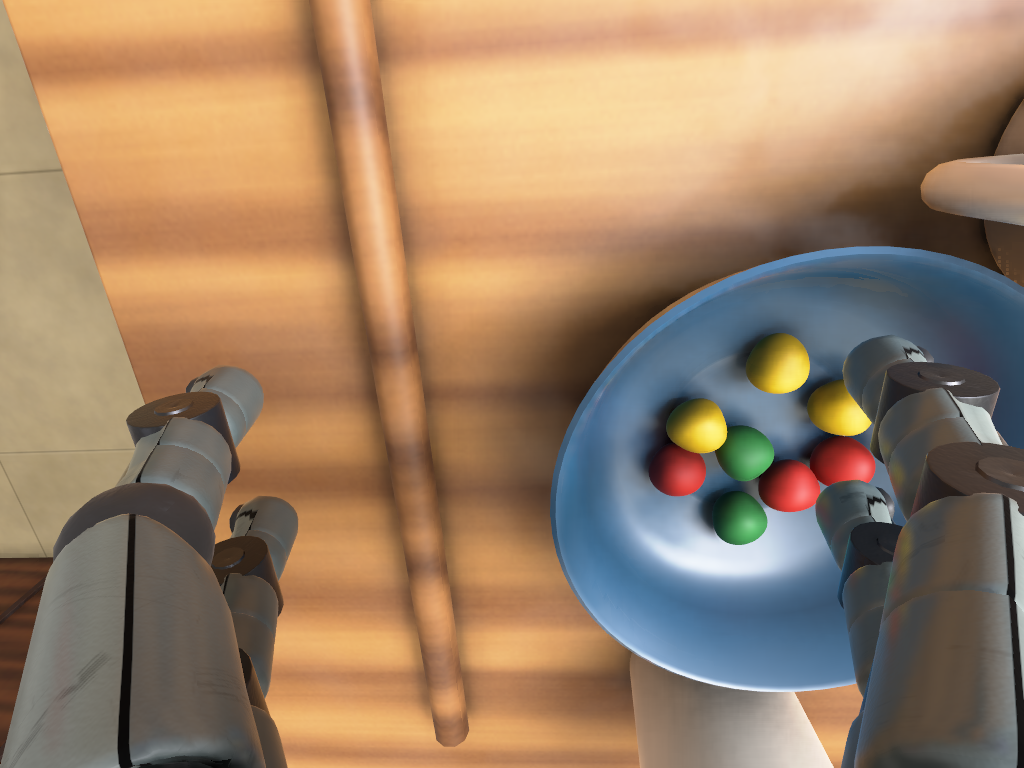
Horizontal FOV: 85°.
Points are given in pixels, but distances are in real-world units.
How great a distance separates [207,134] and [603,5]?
0.397ft

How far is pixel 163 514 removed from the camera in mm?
76

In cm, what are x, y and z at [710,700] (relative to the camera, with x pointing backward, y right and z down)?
(-19.1, 6.8, 10.9)

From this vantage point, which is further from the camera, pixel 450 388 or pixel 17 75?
pixel 17 75

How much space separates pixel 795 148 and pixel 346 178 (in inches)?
5.08

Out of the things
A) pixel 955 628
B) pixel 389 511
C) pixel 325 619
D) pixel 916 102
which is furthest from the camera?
pixel 325 619

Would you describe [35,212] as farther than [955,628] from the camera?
Yes

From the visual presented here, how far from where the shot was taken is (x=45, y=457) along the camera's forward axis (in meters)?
1.19

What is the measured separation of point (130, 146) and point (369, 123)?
80 millimetres

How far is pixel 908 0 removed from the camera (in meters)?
0.14

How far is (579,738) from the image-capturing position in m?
0.27

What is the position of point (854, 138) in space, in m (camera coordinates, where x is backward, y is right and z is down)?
(-0.158, 0.098, -0.070)

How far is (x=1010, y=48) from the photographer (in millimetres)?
148

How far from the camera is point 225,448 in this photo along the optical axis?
0.10m

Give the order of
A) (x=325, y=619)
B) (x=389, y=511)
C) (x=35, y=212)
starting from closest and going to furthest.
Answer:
(x=389, y=511) → (x=325, y=619) → (x=35, y=212)

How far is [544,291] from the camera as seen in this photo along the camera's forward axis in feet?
0.59

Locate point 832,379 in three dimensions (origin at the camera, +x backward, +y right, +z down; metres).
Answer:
(-0.180, 0.104, -0.001)

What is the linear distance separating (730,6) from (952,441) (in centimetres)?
12.9

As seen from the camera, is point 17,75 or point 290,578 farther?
point 17,75

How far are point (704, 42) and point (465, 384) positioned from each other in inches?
4.89

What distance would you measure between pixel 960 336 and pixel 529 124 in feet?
0.44

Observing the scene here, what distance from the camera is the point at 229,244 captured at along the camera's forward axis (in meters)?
0.18

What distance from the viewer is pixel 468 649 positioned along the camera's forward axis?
24.5 cm
